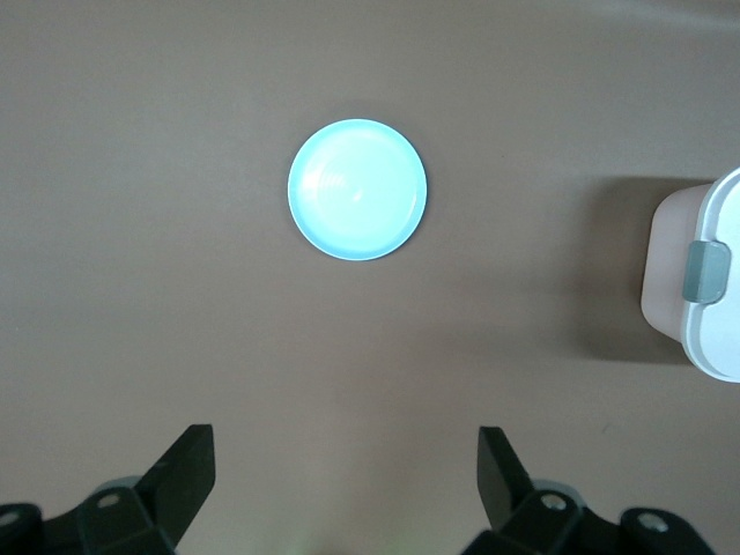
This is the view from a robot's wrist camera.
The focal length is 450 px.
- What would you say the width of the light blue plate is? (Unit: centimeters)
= 18.4
